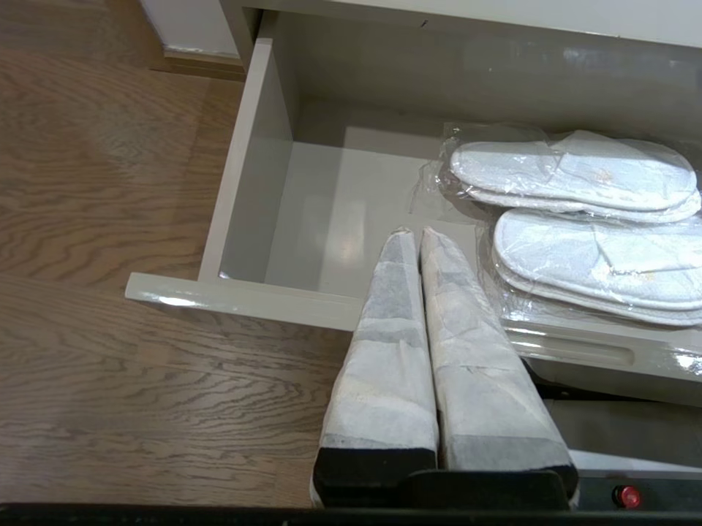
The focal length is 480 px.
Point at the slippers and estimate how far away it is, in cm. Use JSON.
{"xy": [603, 226], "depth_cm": 52.8}
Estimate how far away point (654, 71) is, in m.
0.440
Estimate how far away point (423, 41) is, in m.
0.451
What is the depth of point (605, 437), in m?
0.640
